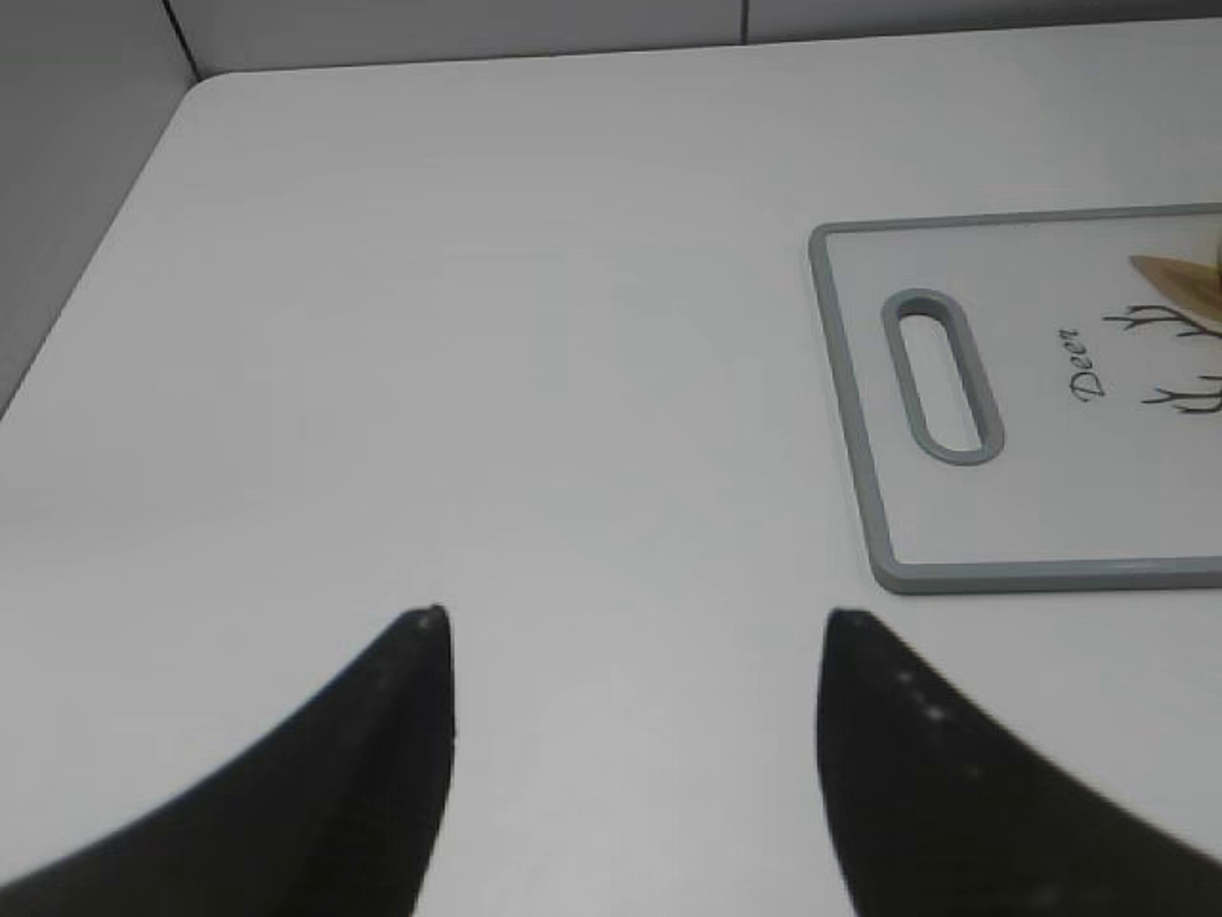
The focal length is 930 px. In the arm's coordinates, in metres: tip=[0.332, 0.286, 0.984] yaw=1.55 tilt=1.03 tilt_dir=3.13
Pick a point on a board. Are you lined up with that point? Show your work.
Board: at (850, 413)
Going straight down, the gripper lands: below the image
Error right in the image ≈ 0.100 m
Error up in the image ≈ 0.228 m
Image right, in the arm's axes = (cos(yaw), sin(yaw)) = (cos(1.55), sin(1.55)) = (0.021, 1.000)
Image up, in the arm's axes = (-sin(yaw), cos(yaw)) = (-1.000, 0.021)
Move = error right × image right + error up × image up = 0.100 × (0.021, 1.000) + 0.228 × (-1.000, 0.021) = (-0.226, 0.105) m
Target = tip + move = (0.332, 0.286) + (-0.226, 0.105) = (0.106, 0.391) m
Distance to move = √((-0.226)² + 0.105²) = 0.249 m
Lined up (within 0.02 m)? 0.249 ≥ 0.02, so no
